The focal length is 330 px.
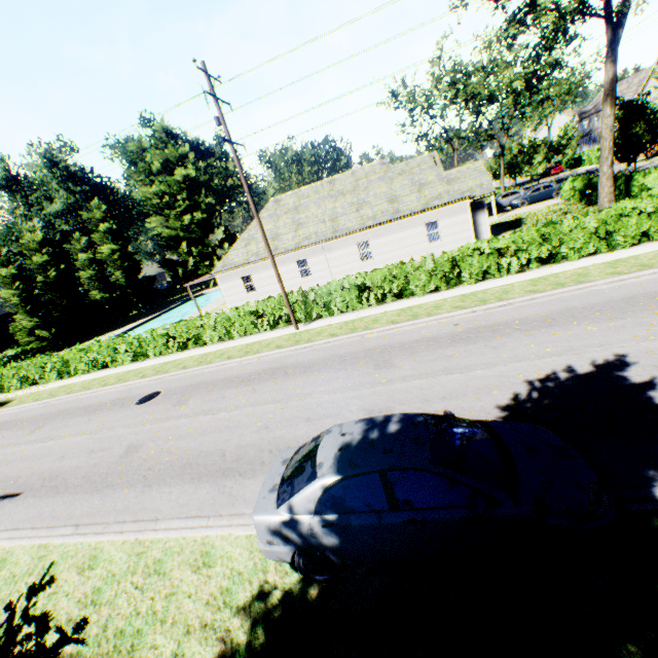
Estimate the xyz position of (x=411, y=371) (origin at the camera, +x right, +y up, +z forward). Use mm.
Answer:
(2468, -1273, 9812)

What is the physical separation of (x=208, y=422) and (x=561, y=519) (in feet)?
31.4

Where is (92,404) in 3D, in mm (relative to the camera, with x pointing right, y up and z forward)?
(-11525, -3675, 16000)

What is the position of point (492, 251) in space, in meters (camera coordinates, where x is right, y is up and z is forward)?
(7.30, 3.46, 14.65)

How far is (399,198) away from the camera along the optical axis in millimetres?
24094

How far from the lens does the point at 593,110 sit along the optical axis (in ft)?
239

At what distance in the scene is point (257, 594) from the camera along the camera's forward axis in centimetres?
491

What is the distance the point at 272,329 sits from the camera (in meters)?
18.4

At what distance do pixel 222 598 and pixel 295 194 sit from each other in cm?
2851

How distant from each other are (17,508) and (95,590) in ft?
19.1

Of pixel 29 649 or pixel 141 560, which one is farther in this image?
pixel 141 560

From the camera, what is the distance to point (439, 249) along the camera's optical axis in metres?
23.8

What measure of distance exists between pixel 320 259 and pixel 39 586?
24.4 metres

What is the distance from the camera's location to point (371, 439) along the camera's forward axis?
4961mm

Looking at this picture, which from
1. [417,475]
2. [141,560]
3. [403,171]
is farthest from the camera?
[403,171]

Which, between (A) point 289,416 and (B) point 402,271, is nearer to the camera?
(A) point 289,416

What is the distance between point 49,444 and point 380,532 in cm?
1457

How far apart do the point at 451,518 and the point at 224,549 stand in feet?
13.5

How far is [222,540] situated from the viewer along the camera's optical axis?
19.8 feet

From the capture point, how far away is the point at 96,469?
10.0 meters

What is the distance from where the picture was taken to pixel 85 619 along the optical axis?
2.68m

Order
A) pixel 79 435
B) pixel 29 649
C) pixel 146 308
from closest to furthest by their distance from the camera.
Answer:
pixel 29 649 < pixel 79 435 < pixel 146 308

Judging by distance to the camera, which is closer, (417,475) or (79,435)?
(417,475)
